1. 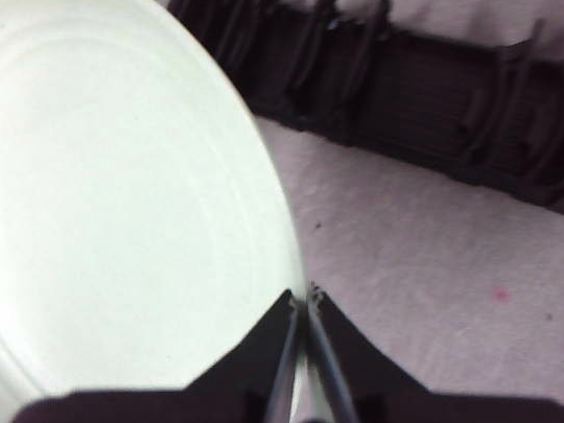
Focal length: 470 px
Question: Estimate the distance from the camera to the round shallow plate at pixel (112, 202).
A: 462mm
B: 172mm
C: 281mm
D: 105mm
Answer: B

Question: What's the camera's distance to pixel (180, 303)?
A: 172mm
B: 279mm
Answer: A

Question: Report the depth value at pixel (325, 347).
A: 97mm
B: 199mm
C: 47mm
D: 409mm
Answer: A

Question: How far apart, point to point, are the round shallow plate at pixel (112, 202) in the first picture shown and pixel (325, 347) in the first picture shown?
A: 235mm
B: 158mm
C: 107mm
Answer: C

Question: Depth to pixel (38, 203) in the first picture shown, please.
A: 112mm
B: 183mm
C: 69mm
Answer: B

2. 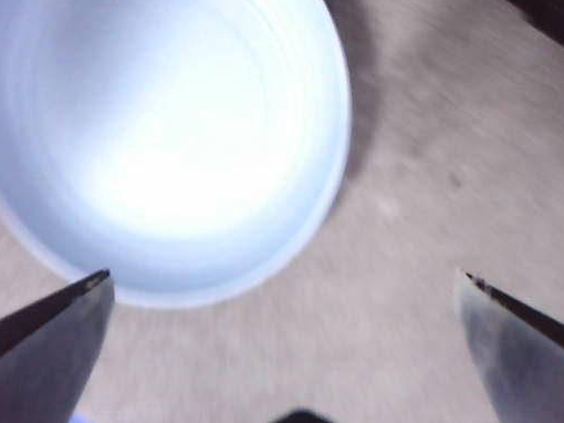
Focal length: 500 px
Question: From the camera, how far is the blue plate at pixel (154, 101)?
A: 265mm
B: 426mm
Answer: A

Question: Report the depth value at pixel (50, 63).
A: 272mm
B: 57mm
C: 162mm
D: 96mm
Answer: A

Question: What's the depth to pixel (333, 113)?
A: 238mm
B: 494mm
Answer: A

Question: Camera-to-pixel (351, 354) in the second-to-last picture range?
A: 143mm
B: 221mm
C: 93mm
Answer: C

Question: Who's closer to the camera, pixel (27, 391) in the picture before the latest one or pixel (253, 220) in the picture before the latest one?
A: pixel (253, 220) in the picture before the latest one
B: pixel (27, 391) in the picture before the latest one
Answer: A

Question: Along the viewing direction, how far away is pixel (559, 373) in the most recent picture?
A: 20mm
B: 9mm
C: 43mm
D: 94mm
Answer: D

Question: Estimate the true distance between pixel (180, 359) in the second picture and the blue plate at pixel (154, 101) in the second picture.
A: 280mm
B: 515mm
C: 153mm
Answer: C

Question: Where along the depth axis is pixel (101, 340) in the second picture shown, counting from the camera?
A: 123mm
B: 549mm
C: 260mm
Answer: A

